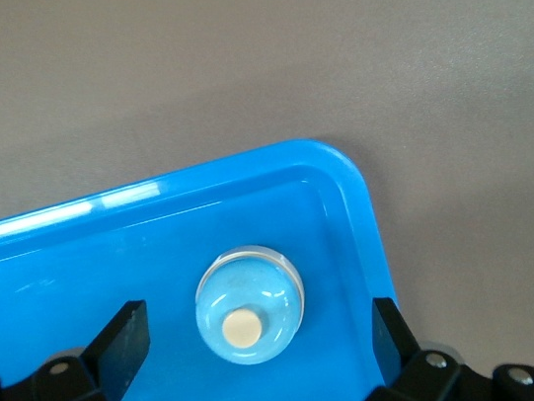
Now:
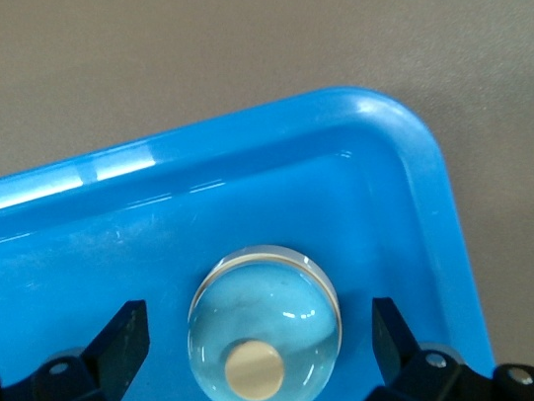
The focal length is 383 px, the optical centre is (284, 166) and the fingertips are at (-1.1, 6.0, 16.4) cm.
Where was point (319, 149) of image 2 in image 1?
[286, 179]
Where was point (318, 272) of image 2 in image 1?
[287, 263]
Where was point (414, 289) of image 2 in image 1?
[352, 273]
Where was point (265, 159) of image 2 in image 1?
[248, 186]
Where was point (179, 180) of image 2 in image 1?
[184, 202]
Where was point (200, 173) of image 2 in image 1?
[202, 197]
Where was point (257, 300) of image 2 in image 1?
[243, 283]
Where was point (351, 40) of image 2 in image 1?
[311, 99]
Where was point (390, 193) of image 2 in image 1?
[336, 209]
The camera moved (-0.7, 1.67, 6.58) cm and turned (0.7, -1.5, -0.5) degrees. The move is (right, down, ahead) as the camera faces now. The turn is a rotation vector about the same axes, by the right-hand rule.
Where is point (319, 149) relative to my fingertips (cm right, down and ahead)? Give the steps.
In image 1: (286, 179)
Lens distortion: small
Corrected for the turn = (286, 179) rotated by (-0.7, 1.5, 0.5) degrees = (296, 184)
Disparity in y = 184 - 149 = 35 px
Pixels from centre = 184 - 166 = 18 px
Depth = (focal length * move down - pixels from centre * move ahead) / disparity = (383 * 1.67 - 18 * 6.58) / 35 = (639.61 - 118.44) / 35 = 521.17 / 35 = 14.9 cm
Right of the camera = (x - centre x) * depth / focal length = (319 - 284) * 14.9 / 383 = 1.4 cm
Down from the camera = (y - centre y) * depth / focal length = (149 - 166) * 14.9 / 383 = -0.7 cm
From the fingertips = (right, down, depth) - fingertips = (1.4, -0.7, 14.9) - (-1.1, 6.0, 16.4) = (2.5, -6.7, -1.5) cm
Would the fingertips close on that exact spot? no
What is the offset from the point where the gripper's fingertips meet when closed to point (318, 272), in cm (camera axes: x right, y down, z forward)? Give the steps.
In image 1: (287, 263)
Lens distortion: small
Corrected for the turn = (287, 263) rotated by (-0.7, 1.5, 0.5) degrees = (296, 268)
Disparity in x = 296 - 318 = -22 px
Pixels from centre = 296 - 284 = 12 px
Depth = (focal length * move right - pixels from centre * move ahead) / disparity = (383 * (-0.7) - 12 * 6.58) / (-22) = (-268.1 - 78.96) / (-22) = -347.06 / (-22) = 15.8 cm
Right of the camera = (x - centre x) * depth / focal length = (318 - 284) * 15.8 / 383 = 1.4 cm
Down from the camera = (y - centre y) * depth / focal length = (272 - 166) * 15.8 / 383 = 4.4 cm
From the fingertips = (right, down, depth) - fingertips = (1.4, 4.4, 15.8) - (-1.1, 6.0, 16.4) = (2.5, -1.6, -0.6) cm
Would the fingertips close on that exact spot? maybe
